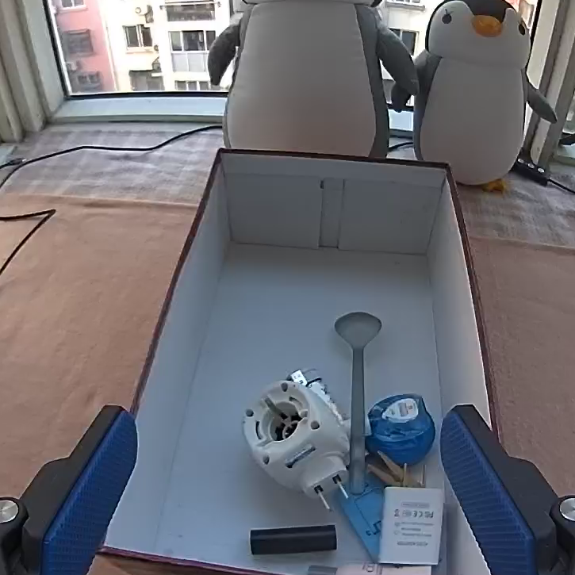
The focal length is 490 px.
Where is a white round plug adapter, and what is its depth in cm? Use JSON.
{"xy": [295, 437], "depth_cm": 26.8}
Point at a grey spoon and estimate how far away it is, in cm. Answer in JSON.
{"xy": [356, 381], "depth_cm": 34.4}
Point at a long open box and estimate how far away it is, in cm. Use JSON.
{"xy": [188, 262], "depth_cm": 31.1}
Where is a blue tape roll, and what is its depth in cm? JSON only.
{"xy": [402, 429], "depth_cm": 29.7}
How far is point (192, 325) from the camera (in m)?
0.34
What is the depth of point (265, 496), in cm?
29.4
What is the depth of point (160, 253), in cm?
44.8
